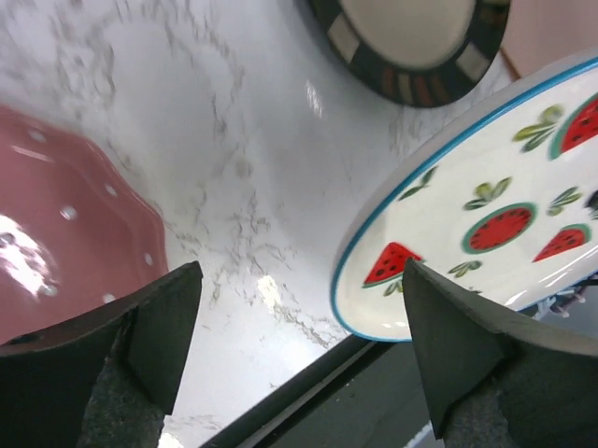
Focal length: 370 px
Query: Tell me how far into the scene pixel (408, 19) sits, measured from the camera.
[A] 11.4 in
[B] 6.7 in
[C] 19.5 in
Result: [A]
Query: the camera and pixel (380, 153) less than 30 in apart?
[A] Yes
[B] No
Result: [A]
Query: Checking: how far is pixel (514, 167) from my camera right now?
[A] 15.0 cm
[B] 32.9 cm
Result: [A]
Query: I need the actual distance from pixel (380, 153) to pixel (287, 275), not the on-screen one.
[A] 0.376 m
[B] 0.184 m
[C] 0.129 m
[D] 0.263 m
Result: [C]
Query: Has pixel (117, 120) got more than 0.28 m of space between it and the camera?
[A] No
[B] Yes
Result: [A]
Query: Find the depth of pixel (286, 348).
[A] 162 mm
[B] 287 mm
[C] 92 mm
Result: [B]
